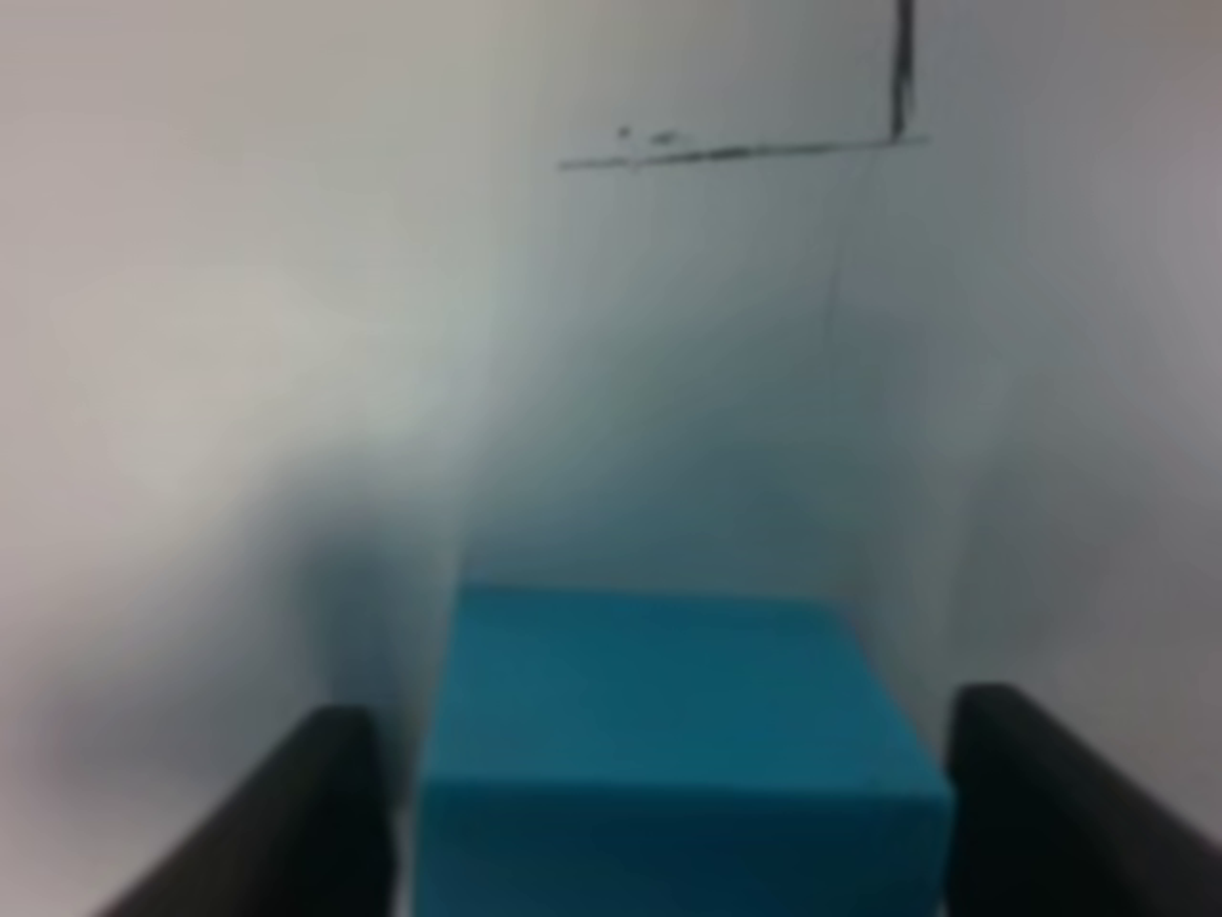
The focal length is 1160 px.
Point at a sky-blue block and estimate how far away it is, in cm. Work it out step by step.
Position in the image: (642, 755)
Edges: (424, 752), (925, 752)
Apparent size = 925 - 424 = 501 px
Physical size ≈ 3.9 cm
Distance from the camera = focal length · physical size / apparent size = 1160 · 3.9 / 501 = 9.0 cm
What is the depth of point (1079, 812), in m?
0.090
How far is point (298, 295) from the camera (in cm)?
11.2
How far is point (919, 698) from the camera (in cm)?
12.5
